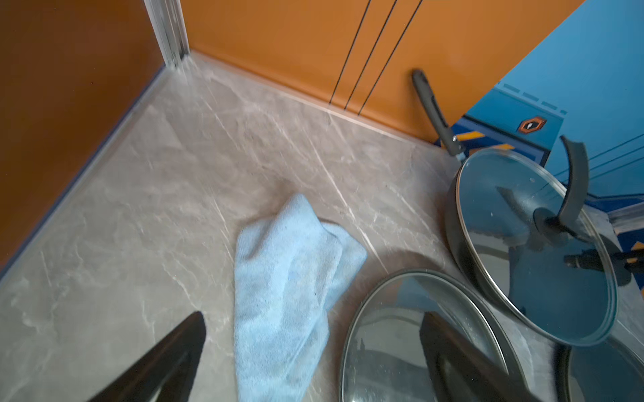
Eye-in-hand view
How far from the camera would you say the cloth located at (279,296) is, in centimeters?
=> ~30.0 centimeters.
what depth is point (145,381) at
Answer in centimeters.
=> ~6.2 centimeters.
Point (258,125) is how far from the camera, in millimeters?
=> ~426 millimeters.
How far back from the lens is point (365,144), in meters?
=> ~0.478 meters.
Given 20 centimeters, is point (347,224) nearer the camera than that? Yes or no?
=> No.
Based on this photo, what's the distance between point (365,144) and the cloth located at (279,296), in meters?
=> ~0.329 meters.
